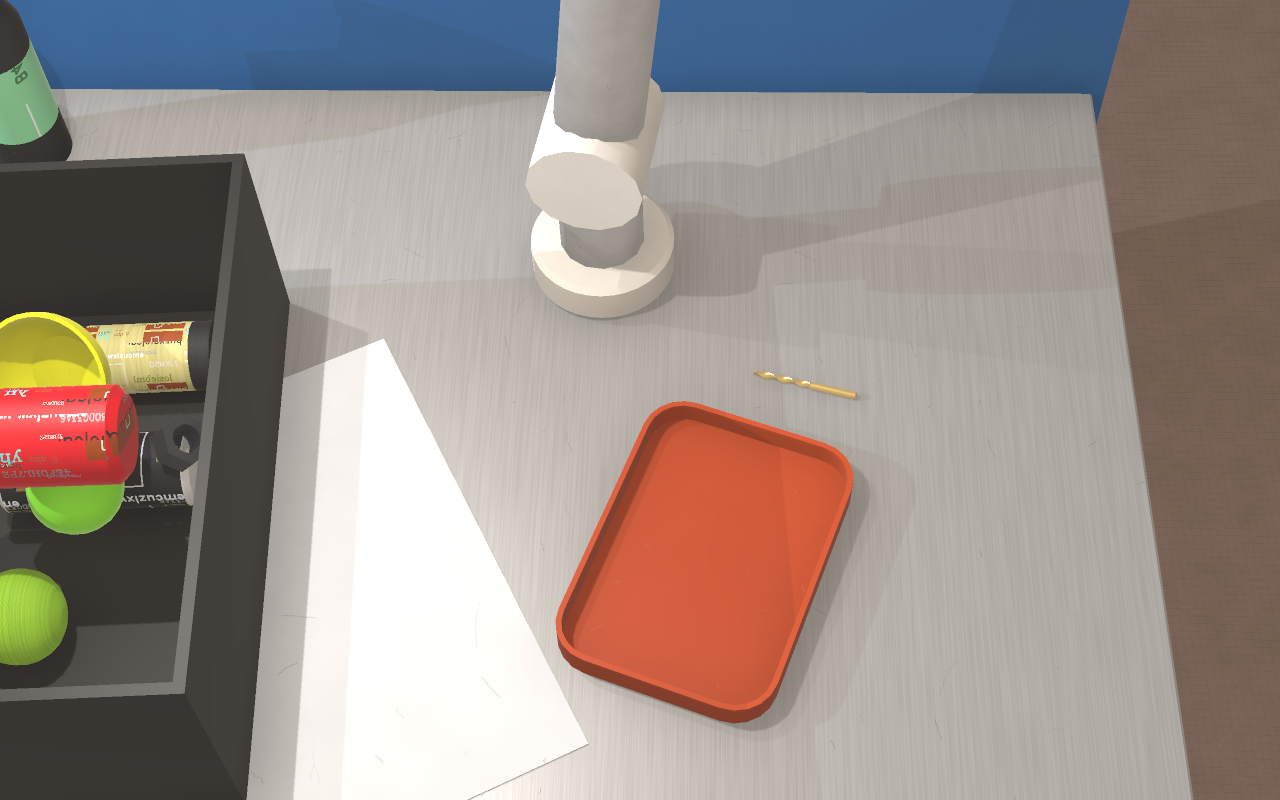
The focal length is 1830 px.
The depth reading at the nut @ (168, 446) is one hundred twenty-three centimetres.
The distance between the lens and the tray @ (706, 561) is one hundred twenty-six centimetres.
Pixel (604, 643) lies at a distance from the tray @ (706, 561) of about nine centimetres.
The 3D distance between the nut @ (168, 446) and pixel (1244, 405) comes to one hundred twenty-eight centimetres.
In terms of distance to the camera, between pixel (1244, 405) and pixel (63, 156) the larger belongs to pixel (1244, 405).
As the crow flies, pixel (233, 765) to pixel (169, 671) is eleven centimetres.
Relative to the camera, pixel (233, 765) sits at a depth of one hundred fourteen centimetres.
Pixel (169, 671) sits one hundred twenty-two centimetres from the camera.
